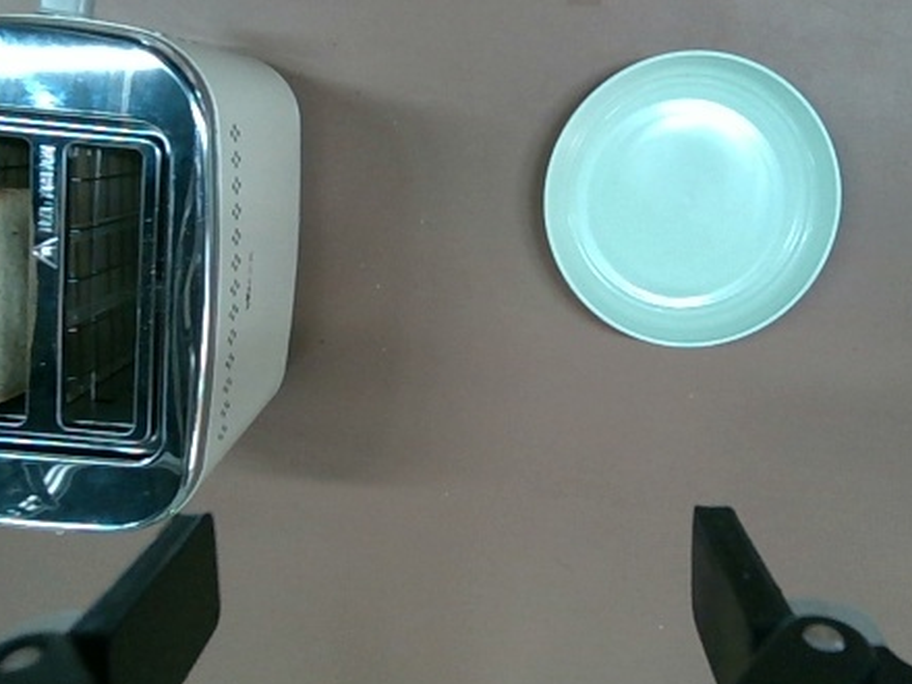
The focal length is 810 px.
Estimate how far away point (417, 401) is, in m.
0.575
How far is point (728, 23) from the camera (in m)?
0.543
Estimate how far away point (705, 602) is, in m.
0.139
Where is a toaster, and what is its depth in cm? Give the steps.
Position in the image: (152, 144)
Edge pixels: (80, 528), (98, 20)
Size in pixels = √((98 - 80)² + (528 - 20)²) = 508 px
Real size ≈ 24.6 cm
Distance = focal length · real size / size in pixels = 810 · 24.6 / 508 = 39.2 cm
